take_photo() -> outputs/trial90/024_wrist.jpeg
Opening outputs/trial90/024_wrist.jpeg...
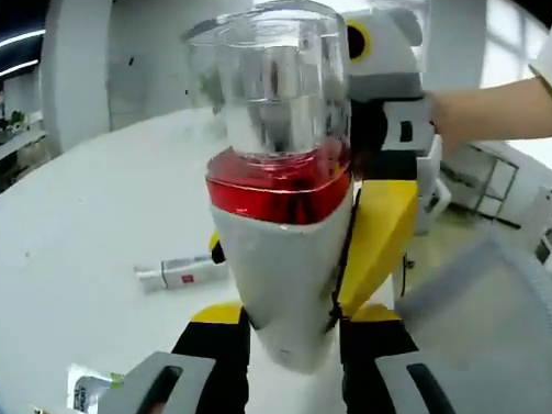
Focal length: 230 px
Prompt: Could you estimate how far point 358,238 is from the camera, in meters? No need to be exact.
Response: 0.07m

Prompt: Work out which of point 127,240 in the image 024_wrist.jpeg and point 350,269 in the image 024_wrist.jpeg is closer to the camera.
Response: point 350,269 in the image 024_wrist.jpeg

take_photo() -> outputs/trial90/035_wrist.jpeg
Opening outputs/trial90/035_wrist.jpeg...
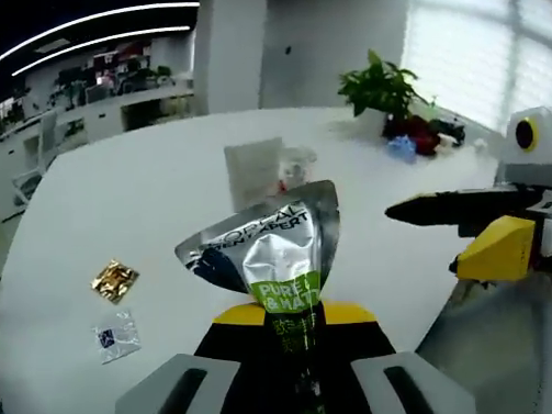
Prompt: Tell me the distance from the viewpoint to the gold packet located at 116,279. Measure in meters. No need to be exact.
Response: 0.27m

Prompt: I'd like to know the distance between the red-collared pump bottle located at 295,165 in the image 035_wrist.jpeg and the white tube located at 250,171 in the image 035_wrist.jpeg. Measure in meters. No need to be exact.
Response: 0.05m

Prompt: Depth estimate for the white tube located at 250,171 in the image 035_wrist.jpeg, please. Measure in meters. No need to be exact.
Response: 0.21m

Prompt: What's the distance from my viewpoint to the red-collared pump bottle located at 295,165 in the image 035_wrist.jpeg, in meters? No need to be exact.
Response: 0.24m

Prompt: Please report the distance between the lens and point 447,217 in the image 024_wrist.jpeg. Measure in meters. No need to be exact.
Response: 1.73m

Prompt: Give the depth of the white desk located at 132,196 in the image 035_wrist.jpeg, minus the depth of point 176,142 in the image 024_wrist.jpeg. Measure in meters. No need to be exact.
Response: -0.29m

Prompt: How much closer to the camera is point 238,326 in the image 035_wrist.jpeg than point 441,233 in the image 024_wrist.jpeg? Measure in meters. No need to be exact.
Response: 1.43m

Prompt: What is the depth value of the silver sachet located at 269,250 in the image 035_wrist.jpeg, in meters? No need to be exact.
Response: 0.11m

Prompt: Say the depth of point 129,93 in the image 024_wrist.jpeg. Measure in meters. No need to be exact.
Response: 2.31m

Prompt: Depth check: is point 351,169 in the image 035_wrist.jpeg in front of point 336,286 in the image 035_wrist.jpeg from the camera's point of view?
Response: no

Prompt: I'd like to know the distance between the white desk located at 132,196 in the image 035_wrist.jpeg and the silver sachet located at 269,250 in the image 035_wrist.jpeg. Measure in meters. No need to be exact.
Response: 0.46m

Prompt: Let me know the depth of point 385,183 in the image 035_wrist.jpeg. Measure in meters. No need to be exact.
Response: 0.56m

